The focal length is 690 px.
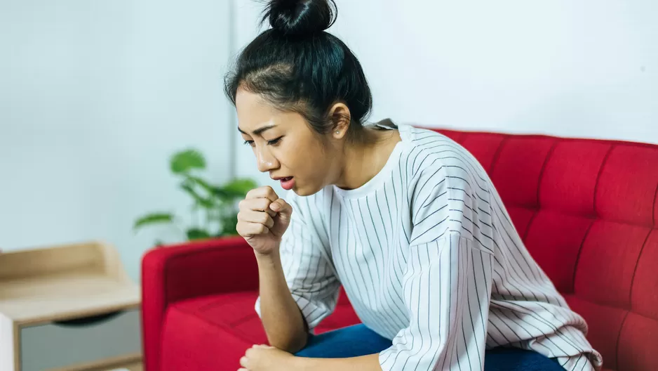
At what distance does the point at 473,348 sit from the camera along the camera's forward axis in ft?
3.47

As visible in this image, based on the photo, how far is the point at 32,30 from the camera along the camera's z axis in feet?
8.95

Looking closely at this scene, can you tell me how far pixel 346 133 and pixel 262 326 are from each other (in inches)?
25.7

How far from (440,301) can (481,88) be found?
1.22m

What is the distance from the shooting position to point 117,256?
99.7 inches

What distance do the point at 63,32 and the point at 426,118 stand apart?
155 centimetres

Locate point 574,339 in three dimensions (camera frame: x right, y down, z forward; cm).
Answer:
(42, 26, 118)

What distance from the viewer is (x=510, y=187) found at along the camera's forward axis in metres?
1.62

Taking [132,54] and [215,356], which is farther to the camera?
[132,54]

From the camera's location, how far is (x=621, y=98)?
1701mm

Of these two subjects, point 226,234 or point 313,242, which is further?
point 226,234

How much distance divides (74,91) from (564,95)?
199 cm

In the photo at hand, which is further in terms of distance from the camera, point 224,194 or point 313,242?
point 224,194

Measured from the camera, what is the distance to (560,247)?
4.92 feet

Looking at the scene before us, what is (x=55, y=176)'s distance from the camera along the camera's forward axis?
2865mm

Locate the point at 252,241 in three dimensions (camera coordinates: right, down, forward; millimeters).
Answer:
(-134, 98, 1206)

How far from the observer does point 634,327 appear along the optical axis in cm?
133

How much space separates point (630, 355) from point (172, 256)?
112 centimetres

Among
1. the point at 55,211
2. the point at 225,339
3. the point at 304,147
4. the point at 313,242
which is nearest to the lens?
the point at 304,147

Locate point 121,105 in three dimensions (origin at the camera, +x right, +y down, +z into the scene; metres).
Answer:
(-0.90, -0.35, 2.99)

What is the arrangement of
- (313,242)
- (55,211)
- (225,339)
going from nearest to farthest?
(313,242) < (225,339) < (55,211)

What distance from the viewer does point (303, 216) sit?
1357 mm

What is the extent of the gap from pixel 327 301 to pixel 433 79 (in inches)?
42.9
